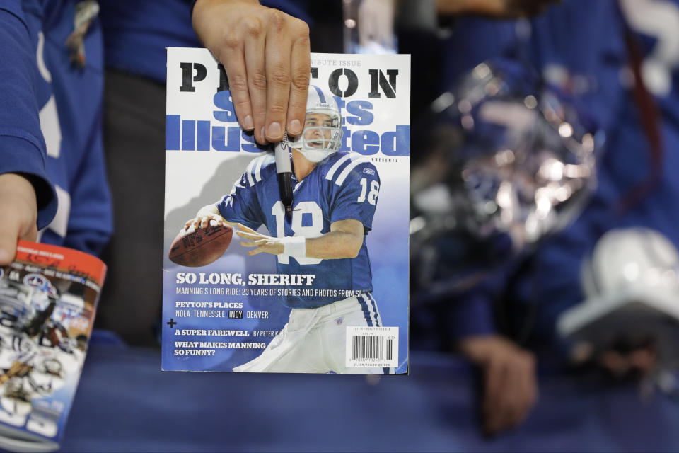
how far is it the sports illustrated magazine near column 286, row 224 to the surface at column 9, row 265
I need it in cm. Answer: My estimate is 22.8 cm.
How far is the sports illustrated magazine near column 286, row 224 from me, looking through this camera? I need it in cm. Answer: 80.8 cm from the camera.
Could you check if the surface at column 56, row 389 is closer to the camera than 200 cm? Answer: Yes.
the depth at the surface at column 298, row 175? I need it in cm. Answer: Around 81.0 cm.
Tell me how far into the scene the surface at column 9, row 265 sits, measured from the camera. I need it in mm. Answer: 786 mm or so.
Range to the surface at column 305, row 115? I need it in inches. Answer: 32.0 in from the camera.
